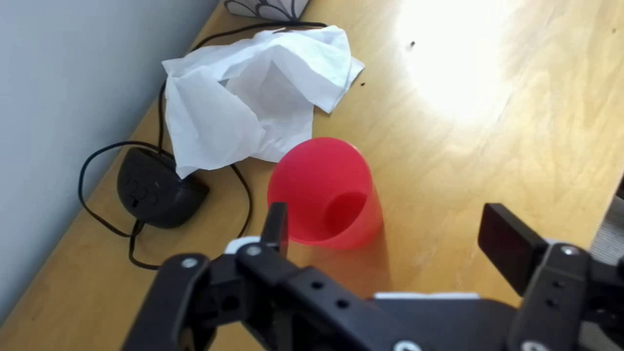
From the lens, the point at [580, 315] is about 82 millimetres away.
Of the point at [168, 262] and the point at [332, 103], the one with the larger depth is the point at [332, 103].
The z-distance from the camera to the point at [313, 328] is 83 millimetres.
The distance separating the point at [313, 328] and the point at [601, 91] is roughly 311 millimetres.
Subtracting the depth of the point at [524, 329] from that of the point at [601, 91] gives 202 millimetres.
